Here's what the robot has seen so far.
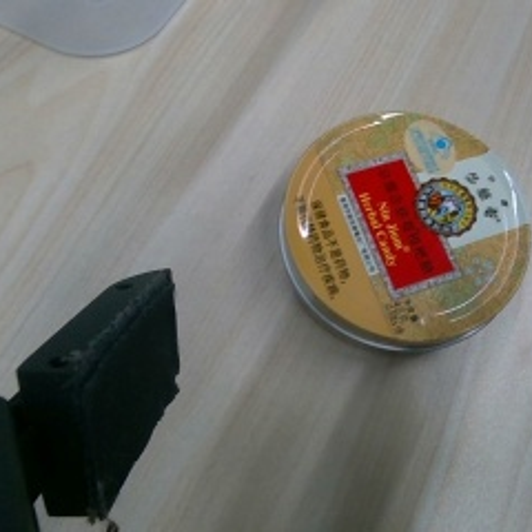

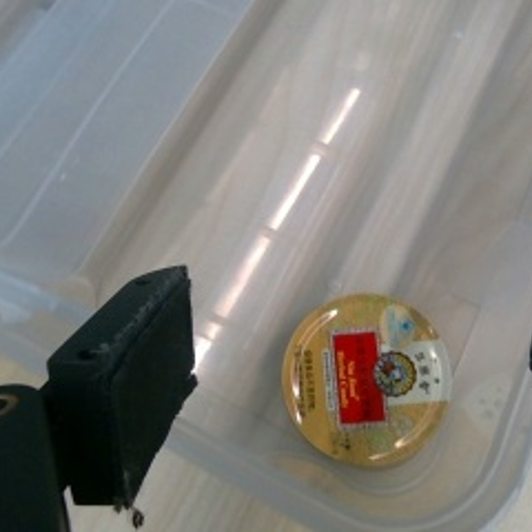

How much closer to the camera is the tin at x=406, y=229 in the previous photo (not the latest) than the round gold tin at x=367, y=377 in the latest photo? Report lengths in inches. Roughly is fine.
3 inches
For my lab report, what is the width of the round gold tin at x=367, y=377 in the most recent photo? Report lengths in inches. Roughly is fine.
3 inches
